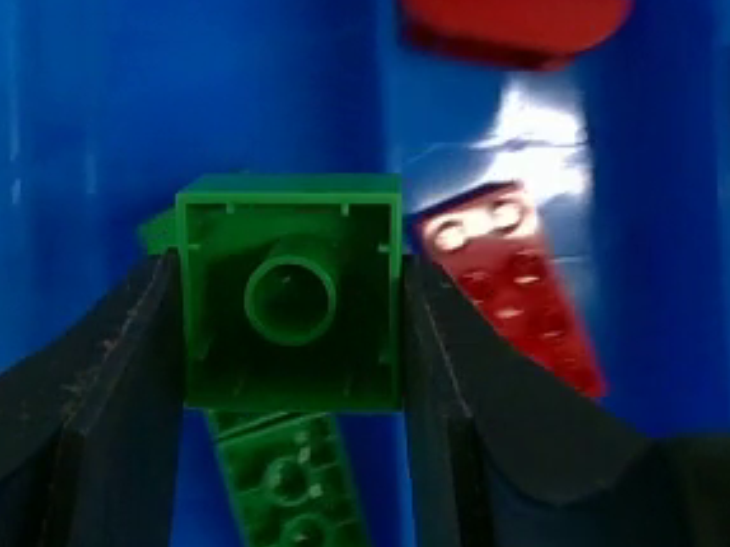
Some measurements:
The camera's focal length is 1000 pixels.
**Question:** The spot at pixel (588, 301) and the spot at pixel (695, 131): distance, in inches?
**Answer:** about 2.5 inches

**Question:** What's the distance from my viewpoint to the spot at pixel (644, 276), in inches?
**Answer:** about 11.3 inches

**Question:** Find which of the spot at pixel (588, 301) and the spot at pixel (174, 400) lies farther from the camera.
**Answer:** the spot at pixel (588, 301)

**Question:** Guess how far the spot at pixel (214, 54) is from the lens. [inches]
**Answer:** about 11.2 inches

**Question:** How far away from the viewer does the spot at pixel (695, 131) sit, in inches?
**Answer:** about 10.1 inches

